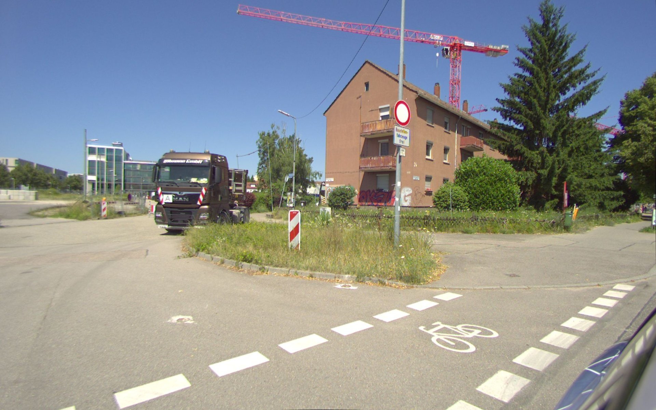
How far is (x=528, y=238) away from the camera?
12374 mm

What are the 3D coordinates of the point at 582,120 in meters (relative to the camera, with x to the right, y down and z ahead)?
(21.24, -6.35, 27.80)

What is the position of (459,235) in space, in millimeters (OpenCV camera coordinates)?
(5452, 1337, 13661)

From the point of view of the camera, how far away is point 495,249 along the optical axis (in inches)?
374

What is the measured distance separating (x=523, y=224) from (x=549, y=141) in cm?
1723

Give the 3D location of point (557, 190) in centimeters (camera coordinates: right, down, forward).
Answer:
(1839, -80, 2668)

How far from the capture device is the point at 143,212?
44.9ft

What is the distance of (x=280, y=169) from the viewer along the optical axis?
4892cm

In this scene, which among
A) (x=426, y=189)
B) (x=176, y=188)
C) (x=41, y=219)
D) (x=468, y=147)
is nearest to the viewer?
(x=176, y=188)

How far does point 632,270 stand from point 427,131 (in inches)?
859

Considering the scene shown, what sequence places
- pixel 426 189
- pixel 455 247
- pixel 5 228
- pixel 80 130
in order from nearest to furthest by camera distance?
1. pixel 455 247
2. pixel 5 228
3. pixel 426 189
4. pixel 80 130

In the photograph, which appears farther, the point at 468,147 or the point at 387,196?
the point at 468,147

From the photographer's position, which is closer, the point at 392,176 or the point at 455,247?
the point at 455,247

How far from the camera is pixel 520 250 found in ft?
30.4

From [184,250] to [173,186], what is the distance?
18.7 feet

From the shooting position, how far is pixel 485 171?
25.9m

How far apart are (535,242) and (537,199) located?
19.9 m

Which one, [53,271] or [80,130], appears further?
[80,130]

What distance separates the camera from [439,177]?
97.3 ft

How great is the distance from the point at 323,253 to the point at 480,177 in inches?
882

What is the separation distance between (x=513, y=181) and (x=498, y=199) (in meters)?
2.06

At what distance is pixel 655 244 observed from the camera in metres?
11.3

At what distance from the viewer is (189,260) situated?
27.5ft
